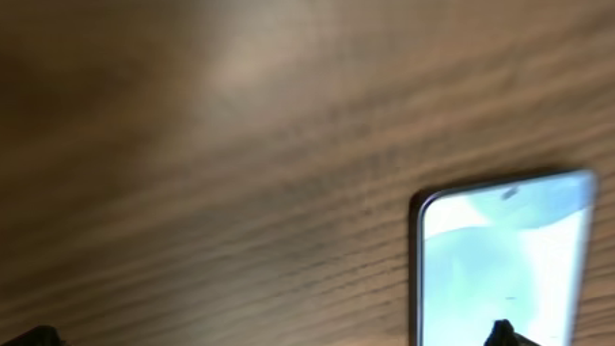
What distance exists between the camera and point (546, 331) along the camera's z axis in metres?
0.21

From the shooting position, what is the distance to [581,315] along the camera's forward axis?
219 mm

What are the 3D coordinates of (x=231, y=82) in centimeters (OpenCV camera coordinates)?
(-2.5, -3.0, 14.6)

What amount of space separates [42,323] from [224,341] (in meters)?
0.07

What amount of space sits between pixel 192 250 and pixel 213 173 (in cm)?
3.0

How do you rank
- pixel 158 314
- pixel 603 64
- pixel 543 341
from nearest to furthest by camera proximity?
pixel 158 314
pixel 603 64
pixel 543 341

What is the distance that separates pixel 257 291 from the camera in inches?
6.67

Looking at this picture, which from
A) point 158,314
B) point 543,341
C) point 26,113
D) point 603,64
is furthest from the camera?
point 543,341

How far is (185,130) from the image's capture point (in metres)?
0.15

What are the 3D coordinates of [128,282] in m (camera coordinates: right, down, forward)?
(-0.066, 0.040, 0.155)

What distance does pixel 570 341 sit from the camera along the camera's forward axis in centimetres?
22.2

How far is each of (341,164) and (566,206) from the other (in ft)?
0.33

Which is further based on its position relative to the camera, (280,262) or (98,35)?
(280,262)

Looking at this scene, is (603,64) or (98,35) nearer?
(98,35)

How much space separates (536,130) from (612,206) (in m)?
0.06

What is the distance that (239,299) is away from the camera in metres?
0.17

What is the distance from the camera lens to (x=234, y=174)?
0.15m

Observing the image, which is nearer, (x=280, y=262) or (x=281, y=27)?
(x=281, y=27)

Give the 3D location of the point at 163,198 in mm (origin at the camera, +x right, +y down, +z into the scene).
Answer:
(-50, 9, 150)

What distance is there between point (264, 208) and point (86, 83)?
0.236 ft

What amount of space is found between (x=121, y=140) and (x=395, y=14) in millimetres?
101

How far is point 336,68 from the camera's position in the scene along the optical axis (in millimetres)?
154

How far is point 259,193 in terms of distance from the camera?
159 millimetres
